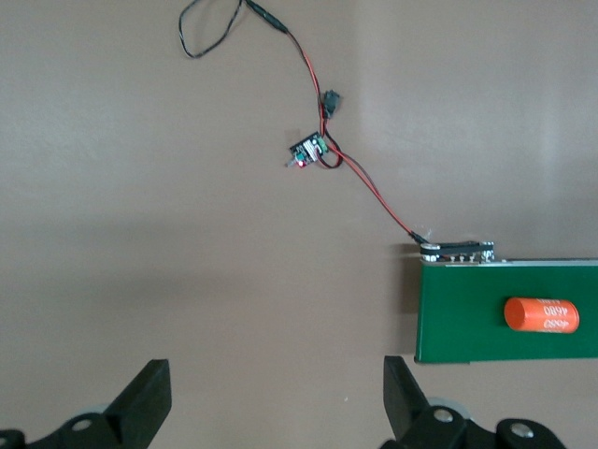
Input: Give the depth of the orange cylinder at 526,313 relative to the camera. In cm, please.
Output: 49.8 cm or so.
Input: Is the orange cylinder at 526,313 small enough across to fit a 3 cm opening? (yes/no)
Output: No.
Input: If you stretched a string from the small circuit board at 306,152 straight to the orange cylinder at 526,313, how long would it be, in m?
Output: Roughly 0.386 m.
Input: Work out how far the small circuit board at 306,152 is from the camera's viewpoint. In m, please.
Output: Roughly 0.537 m from the viewpoint.
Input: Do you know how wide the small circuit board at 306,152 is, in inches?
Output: 1.5 in wide.
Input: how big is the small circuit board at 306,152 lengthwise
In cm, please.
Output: About 6.5 cm.
